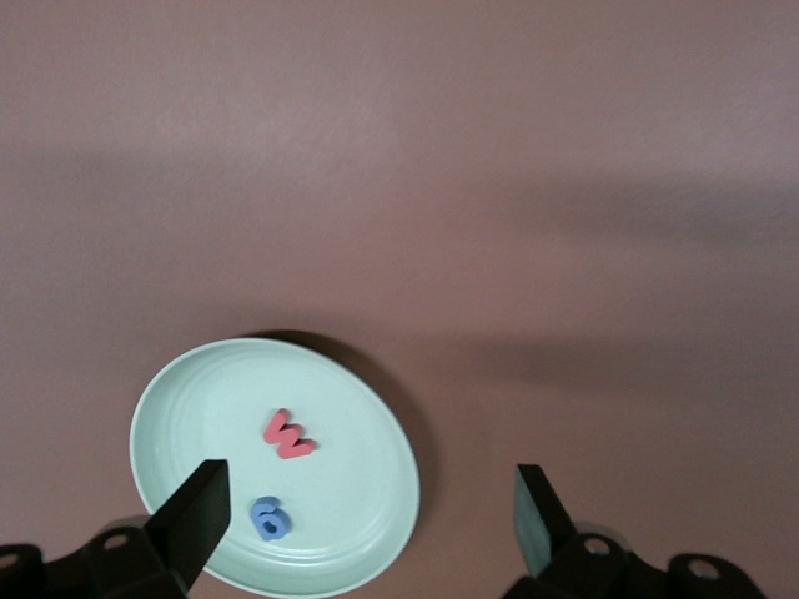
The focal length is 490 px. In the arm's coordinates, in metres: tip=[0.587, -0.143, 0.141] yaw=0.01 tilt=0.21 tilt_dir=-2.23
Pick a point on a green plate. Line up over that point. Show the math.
Green plate: pixel (363, 431)
Where the gripper would land: (417, 345)
Gap right in the image ≈ -0.036 m
Gap up in the image ≈ -0.061 m
Image right, in the arm's axes = (cos(yaw), sin(yaw)) = (cos(0.01), sin(0.01)) = (1.000, 0.010)
Image up, in the arm's axes = (-sin(yaw), cos(yaw)) = (-0.010, 1.000)
Move = gap right × image right + gap up × image up = -0.036 × (1.000, 0.010) + (-0.061) × (-0.010, 1.000) = (-0.035, -0.061) m
Target = tip + move = (0.587, -0.143) + (-0.035, -0.061) = (0.552, -0.204) m
Length of the move = √((-0.035)² + (-0.061)²) = 0.070 m
Lined up already (within 0.02 m)? 0.070 ≥ 0.02, so no
